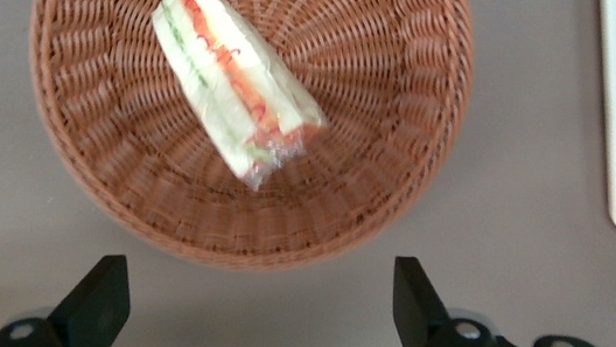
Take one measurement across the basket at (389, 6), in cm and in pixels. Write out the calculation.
Real span ≈ 28.7 cm
Edges: (30, 50), (471, 50)
Span in pixels = 471 - 30 = 441 px
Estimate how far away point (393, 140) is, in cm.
34.2
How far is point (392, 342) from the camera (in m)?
0.42
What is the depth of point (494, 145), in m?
0.37
